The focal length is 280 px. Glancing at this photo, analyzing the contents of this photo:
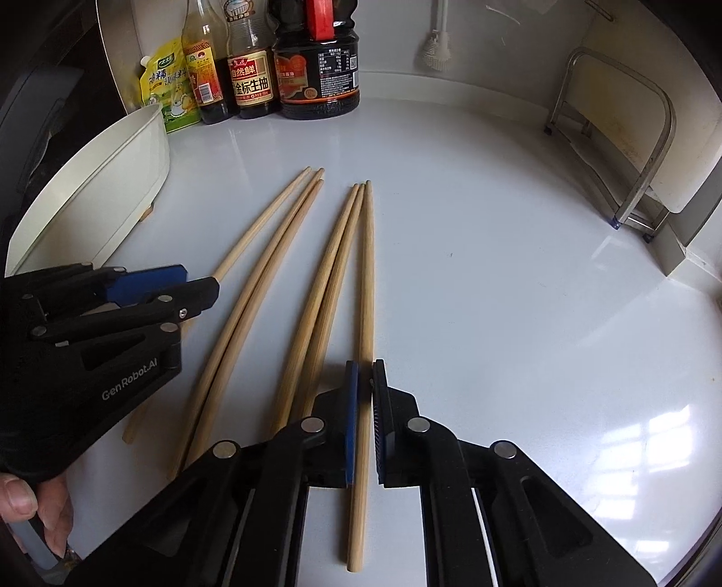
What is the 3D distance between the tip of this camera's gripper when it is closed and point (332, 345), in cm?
2.5

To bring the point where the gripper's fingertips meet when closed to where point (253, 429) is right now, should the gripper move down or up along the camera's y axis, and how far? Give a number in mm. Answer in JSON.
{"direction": "down", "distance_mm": 21}

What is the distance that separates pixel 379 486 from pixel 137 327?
0.387 ft

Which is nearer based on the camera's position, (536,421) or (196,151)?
(536,421)

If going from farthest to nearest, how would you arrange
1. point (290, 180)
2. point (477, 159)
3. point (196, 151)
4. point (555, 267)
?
point (196, 151) → point (477, 159) → point (290, 180) → point (555, 267)

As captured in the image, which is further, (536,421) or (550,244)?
(550,244)

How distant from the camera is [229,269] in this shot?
0.526 ft

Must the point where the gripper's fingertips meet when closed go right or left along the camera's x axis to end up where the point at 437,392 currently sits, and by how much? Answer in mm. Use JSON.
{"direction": "right", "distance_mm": 34}

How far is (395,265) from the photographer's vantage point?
16.0 cm

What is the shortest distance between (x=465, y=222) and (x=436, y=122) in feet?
0.598

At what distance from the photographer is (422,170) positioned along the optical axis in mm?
210

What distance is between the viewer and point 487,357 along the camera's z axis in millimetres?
132

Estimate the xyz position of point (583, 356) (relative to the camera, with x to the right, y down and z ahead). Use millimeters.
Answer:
(136, 30, 129)

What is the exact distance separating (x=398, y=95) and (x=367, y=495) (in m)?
0.435

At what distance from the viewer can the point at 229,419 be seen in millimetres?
116

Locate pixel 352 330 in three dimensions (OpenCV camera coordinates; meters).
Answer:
(-0.005, 0.011, 0.140)

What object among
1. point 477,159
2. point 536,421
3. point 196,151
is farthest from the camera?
point 196,151

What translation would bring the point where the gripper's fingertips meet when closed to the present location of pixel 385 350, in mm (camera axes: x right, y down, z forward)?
(10, -16, 6)

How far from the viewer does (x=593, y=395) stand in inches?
4.61

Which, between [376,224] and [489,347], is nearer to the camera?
[489,347]

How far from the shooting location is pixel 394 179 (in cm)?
20.3

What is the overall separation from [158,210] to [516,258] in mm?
303

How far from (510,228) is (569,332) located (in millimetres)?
86

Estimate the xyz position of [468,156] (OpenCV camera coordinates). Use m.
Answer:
(0.103, -0.148, 0.228)

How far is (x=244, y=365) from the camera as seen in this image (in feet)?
0.428

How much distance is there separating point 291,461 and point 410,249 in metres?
0.137

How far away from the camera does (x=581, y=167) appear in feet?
0.806
